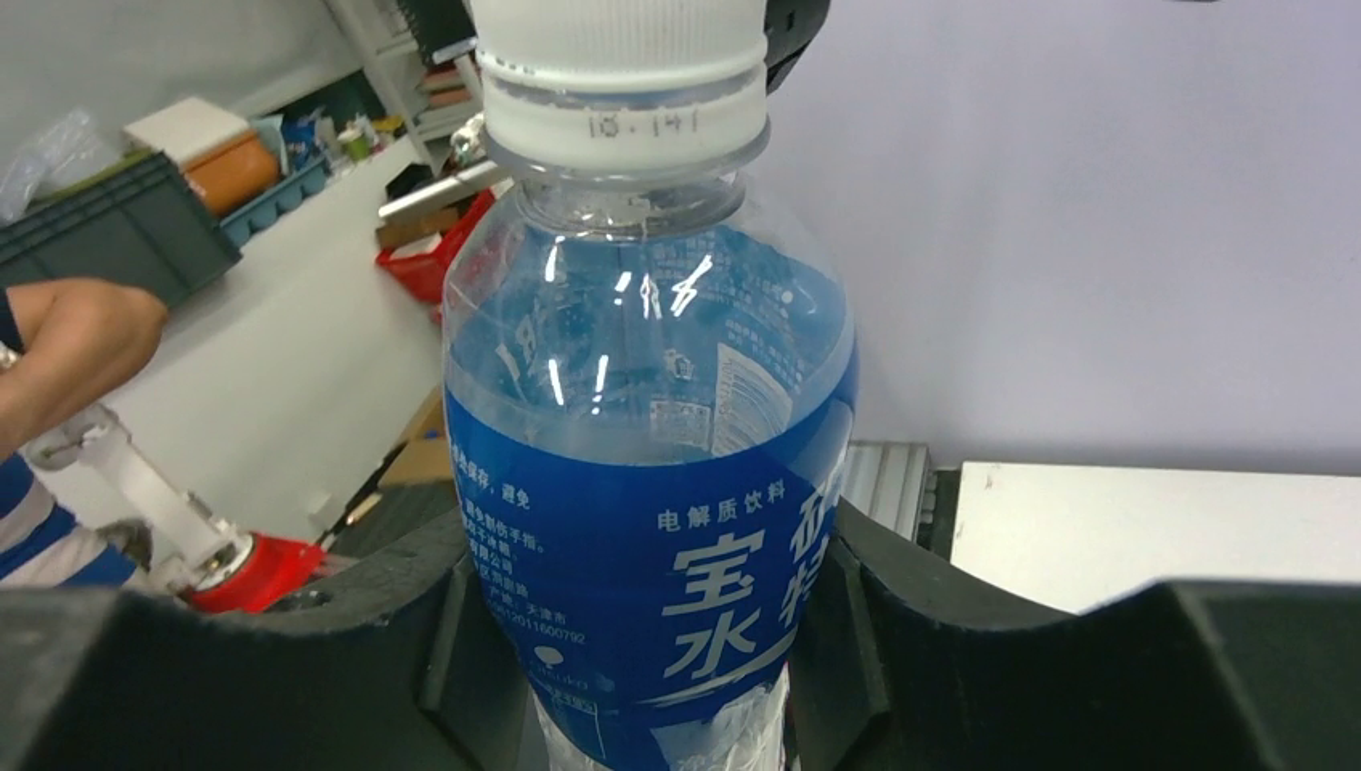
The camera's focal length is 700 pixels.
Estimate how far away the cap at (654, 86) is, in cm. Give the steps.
Physical size ≈ 3.0 cm
Opposite edges: (483, 86), (764, 86)
Size in pixels = 764 - 483 = 281 px
Distance from the camera = focal length · physical size / size in pixels = 700 · 3.0 / 281 = 7.5 cm
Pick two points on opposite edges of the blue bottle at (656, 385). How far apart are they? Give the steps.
Physical size ≈ 5.0 cm
Opposite edges: (446, 385), (854, 385)
Size in pixels = 854 - 446 = 408 px
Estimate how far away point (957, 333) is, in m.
0.673
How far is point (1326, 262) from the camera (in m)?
0.514
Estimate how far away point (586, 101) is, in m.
0.070
